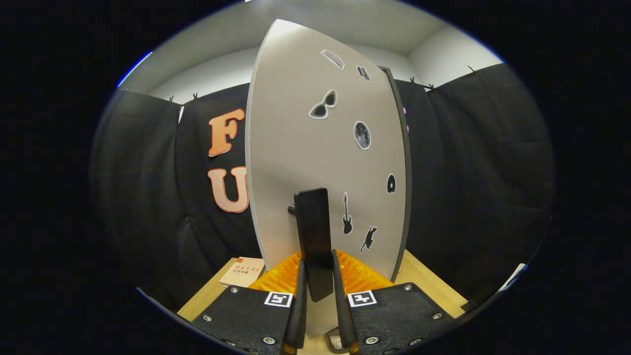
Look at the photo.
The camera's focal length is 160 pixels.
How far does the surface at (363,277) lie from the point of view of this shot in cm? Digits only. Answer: 8.6
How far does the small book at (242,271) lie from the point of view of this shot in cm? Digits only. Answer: 54.9
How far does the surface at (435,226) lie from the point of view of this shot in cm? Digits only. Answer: 86.9
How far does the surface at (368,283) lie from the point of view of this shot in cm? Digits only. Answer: 7.9
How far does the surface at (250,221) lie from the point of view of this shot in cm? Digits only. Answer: 80.9
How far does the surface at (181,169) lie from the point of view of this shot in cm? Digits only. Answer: 77.7
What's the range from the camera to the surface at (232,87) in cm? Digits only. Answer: 72.5
